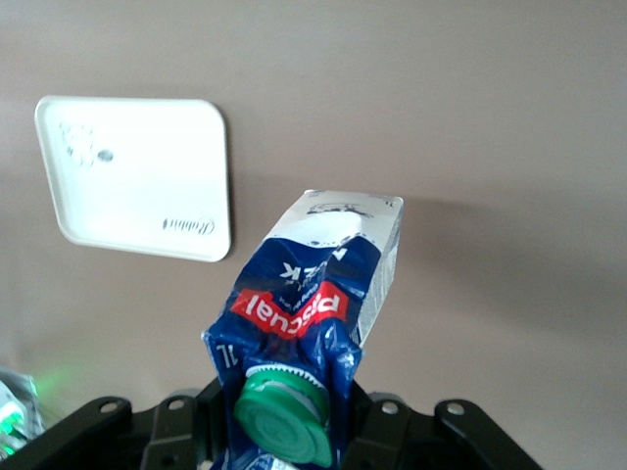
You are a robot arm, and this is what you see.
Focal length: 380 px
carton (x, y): (313, 295)
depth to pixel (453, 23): 38.3 cm.
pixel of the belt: Can't see any belt.
